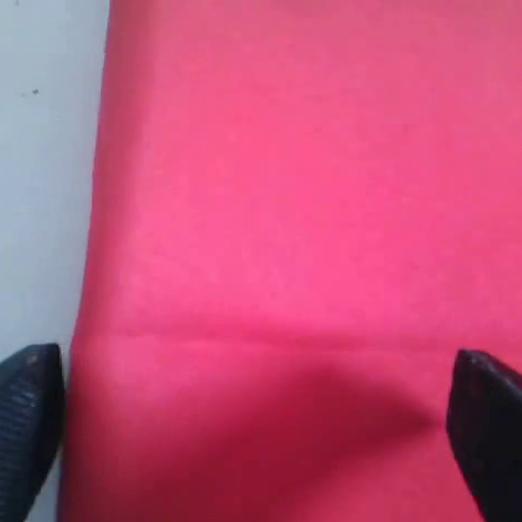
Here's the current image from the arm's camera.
Lining up with the red cloth at (x=348, y=166) — what's the left/right and up/down move for the gripper?
=> 2.2 cm right and 4.0 cm up to line up with the red cloth at (x=348, y=166).
Along the approach vector, what's the offset from the TCP to the red cloth at (x=348, y=166)?
=> 3.9 cm in the pointing direction.
